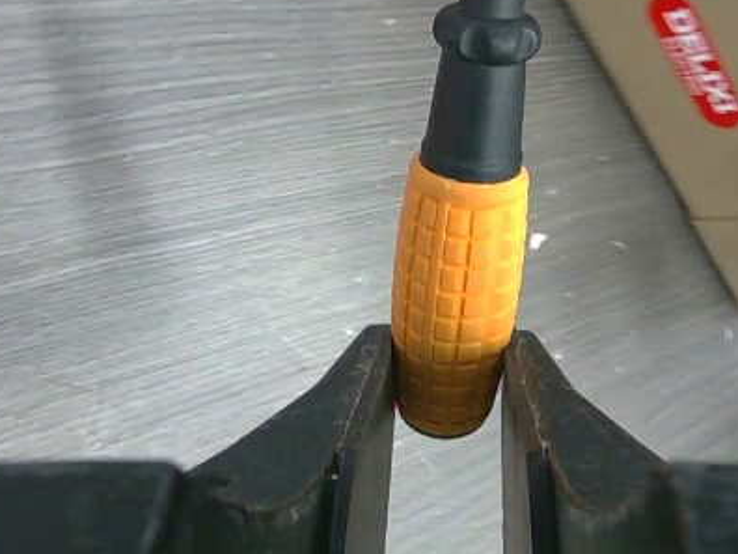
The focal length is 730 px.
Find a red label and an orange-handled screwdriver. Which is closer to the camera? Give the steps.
Red label: at (677, 21), depth ≈ 33.4 cm
Orange-handled screwdriver: at (461, 235), depth ≈ 11.6 cm
Comparison: 11.6 < 33.4
Closer to the camera: orange-handled screwdriver
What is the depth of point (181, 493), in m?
0.040
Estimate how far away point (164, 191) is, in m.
0.265
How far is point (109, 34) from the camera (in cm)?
25.3
